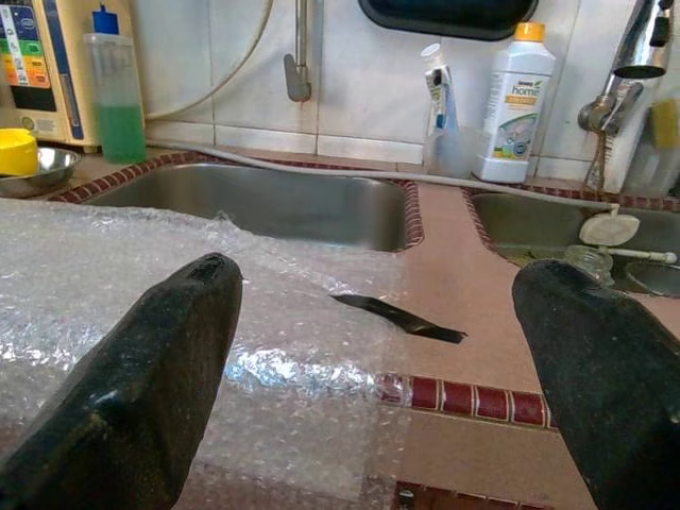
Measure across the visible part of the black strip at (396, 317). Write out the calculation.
Physical span ≈ 8.9 cm
Opposite edges: (338, 294), (460, 342)
Span in the image = √((460 − 338)² + (342 − 294)²) = 131 px
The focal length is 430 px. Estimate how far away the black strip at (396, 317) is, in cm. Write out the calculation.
Depth = focal length × physical span / span in the image = 430 × 8.9 / 131 = 29.2 cm
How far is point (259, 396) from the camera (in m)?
0.244
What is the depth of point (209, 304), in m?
0.081
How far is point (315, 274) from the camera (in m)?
0.322
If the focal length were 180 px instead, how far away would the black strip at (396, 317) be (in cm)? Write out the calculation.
Depth = focal length × physical span / span in the image = 180 × 8.9 / 131 = 12.2 cm
